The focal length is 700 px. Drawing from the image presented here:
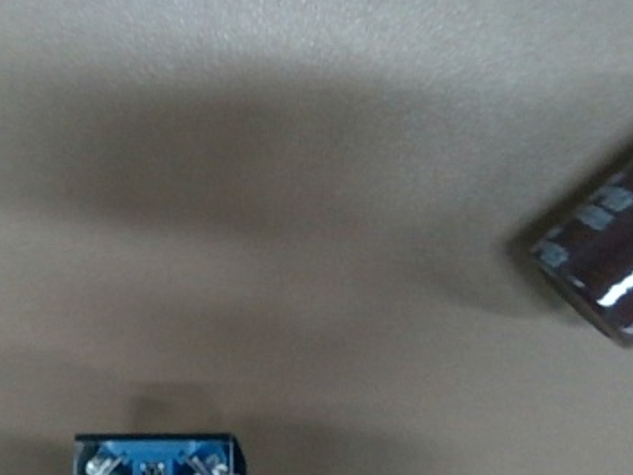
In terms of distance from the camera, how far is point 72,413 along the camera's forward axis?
17.4 cm

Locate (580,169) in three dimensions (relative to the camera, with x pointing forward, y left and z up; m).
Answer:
(0.171, -0.060, 0.015)

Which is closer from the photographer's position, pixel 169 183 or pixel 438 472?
pixel 169 183

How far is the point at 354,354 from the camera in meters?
0.176

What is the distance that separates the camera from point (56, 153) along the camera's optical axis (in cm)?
16.0

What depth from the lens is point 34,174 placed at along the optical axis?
161 millimetres

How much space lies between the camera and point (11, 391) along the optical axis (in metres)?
0.172

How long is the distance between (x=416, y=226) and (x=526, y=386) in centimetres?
5.1

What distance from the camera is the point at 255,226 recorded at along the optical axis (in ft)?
0.550

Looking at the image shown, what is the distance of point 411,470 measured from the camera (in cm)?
18.5

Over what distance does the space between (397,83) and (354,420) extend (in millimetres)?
84

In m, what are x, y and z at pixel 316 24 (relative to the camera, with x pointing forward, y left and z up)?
(0.159, 0.001, 0.046)

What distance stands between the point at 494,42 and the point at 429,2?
0.017m

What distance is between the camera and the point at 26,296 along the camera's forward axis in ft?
0.547

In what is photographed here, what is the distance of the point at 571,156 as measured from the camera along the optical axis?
0.557 feet

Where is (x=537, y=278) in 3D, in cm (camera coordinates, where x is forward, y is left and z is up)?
(17.6, -5.3, -1.0)

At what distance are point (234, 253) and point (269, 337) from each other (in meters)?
0.023

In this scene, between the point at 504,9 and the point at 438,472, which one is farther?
the point at 438,472

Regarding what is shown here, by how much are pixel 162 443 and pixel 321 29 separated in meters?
0.097

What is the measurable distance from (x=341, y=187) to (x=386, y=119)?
0.059 ft
